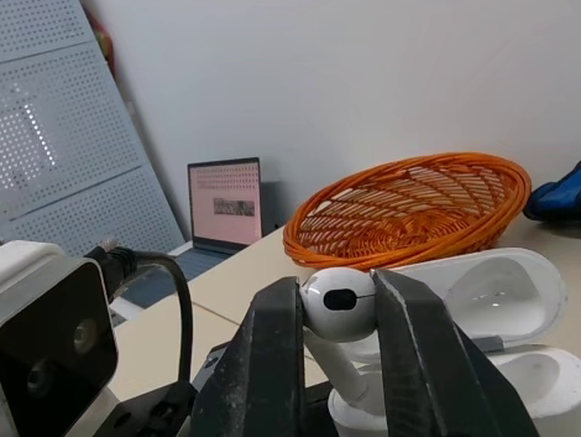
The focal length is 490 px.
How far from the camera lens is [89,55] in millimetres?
1246

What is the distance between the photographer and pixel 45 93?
3.937ft

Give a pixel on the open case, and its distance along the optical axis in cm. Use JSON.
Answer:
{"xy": [568, 428], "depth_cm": 8.8}

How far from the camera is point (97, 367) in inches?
5.10

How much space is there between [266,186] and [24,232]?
641 millimetres

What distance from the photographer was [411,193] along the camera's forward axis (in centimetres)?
63.2

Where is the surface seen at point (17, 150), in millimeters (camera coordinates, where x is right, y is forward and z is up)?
(-656, 1178, 163)

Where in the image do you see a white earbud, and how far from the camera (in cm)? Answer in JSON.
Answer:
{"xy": [340, 305], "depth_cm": 9.2}

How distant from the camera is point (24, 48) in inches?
46.05

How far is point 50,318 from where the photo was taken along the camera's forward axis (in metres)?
0.112

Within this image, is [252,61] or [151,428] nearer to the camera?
[151,428]

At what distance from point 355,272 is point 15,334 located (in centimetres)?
7.9

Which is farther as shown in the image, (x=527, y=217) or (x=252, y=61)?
(x=252, y=61)

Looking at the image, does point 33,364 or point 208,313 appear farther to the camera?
point 208,313

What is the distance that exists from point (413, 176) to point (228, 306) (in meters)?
0.290

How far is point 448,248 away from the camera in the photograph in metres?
0.425

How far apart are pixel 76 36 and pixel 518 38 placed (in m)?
1.069

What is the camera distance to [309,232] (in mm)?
597

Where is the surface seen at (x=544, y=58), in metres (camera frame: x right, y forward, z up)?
(0.279, 0.534, 0.175)
